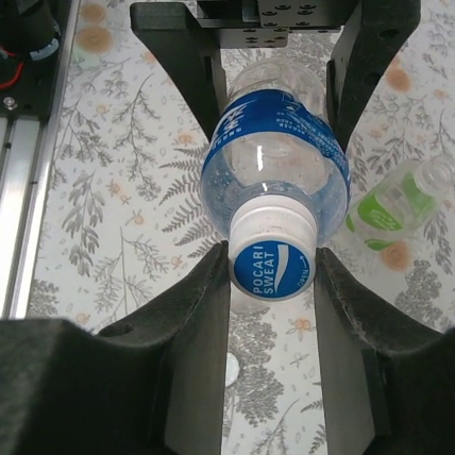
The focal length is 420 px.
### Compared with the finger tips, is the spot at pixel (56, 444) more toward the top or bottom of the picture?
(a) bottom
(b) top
a

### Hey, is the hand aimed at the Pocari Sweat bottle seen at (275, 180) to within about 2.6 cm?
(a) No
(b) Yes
b

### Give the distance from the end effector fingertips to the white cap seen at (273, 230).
1.9 cm.

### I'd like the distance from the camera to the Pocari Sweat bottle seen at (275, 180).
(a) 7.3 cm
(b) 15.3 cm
b

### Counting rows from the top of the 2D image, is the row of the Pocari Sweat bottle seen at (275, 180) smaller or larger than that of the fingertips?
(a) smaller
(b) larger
a

